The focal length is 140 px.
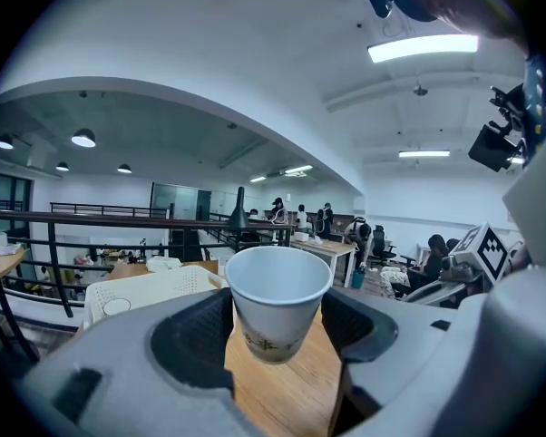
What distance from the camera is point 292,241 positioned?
2093 mm

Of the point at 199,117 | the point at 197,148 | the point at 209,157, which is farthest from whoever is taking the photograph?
the point at 209,157

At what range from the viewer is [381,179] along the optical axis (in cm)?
353.5

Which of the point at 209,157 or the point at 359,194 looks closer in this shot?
the point at 359,194

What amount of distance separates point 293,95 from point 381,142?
107.93 inches

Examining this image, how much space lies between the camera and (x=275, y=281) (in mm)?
104

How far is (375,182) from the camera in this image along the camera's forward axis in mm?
3685

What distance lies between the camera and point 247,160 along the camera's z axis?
5.335m

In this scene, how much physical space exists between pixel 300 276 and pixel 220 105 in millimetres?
1630

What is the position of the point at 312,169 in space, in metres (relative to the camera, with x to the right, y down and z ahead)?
(1.463, -1.817, 4.827)

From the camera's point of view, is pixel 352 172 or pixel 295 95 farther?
pixel 352 172

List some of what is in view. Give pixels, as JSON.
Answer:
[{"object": "basket", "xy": [151, 290]}, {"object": "paper cup", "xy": [275, 299]}]

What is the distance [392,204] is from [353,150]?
1982 millimetres

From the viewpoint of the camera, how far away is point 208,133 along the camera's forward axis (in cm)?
355.4

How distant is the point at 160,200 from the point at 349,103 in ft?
23.449

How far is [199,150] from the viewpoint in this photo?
4.566 metres

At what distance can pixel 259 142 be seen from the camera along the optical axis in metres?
3.851

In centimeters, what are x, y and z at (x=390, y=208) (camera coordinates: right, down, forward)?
(352.7, -32.9, 334.5)
